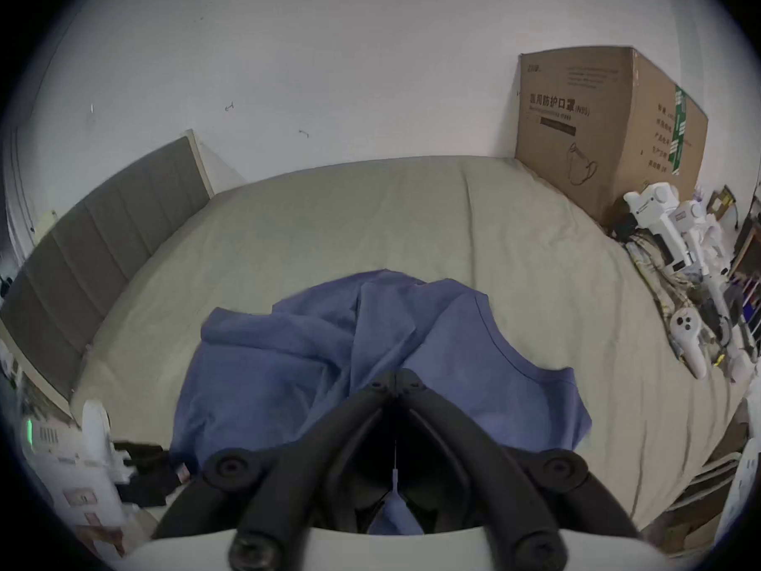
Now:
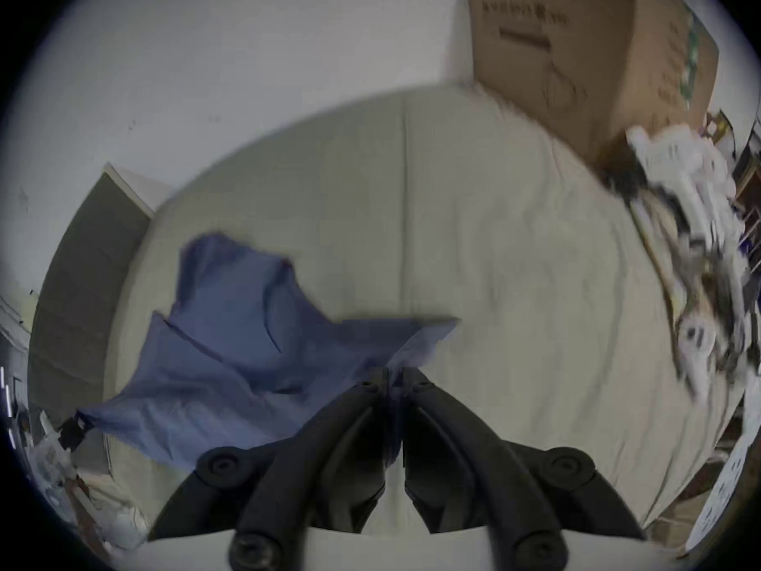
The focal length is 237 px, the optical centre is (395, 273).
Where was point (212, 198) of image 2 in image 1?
[288, 193]
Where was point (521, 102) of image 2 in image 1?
[550, 177]
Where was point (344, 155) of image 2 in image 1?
[416, 188]
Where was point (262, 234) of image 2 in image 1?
[347, 221]
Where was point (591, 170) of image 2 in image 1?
[599, 225]
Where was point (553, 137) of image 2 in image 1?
[572, 202]
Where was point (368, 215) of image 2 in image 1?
[439, 224]
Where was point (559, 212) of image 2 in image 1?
[573, 243]
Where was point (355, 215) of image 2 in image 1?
[429, 222]
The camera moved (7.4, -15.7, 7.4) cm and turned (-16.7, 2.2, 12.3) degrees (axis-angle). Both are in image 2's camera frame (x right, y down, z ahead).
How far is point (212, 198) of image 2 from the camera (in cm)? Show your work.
In image 1: (288, 193)
Lens distortion: too large to triangulate
Estimated depth ~ 51.9 cm
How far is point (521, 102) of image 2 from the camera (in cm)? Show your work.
In image 1: (550, 177)
Lens distortion: too large to triangulate
Estimated depth ~ 47.2 cm
